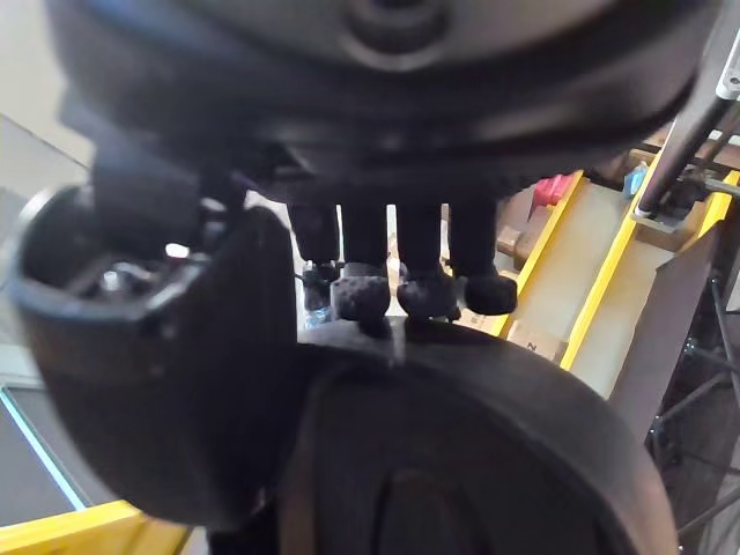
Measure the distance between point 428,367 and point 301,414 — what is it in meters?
0.029

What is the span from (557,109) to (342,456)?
93 mm

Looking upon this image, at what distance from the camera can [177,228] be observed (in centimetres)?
5.1

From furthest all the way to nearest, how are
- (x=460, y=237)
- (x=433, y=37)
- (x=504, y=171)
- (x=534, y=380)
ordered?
(x=460, y=237), (x=534, y=380), (x=504, y=171), (x=433, y=37)

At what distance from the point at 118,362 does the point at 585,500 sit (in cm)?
8.2

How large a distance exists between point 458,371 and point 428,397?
0.085 ft

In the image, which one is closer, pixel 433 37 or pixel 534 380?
pixel 433 37

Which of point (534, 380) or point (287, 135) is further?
point (534, 380)

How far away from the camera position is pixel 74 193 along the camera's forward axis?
0.055 m

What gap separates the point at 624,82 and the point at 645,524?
8.0 centimetres

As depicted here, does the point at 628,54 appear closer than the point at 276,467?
Yes

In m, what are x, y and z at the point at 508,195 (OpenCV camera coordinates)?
(0.026, -0.018, 0.070)

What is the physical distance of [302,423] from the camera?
0.079 m

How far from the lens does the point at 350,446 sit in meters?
0.093

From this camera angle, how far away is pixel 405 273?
4.63 inches

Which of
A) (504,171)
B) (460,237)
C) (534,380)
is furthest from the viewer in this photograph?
(460,237)

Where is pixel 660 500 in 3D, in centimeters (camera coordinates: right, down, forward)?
(6.4, 4.9, 7.9)

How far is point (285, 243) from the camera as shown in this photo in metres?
0.064

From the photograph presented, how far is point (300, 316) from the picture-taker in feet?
0.354

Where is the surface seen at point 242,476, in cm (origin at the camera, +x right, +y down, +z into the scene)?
(-2.4, 3.4, 6.1)

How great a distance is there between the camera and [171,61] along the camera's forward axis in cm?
4.3

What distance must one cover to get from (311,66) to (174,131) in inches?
0.88

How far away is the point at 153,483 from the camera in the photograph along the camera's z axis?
0.183ft
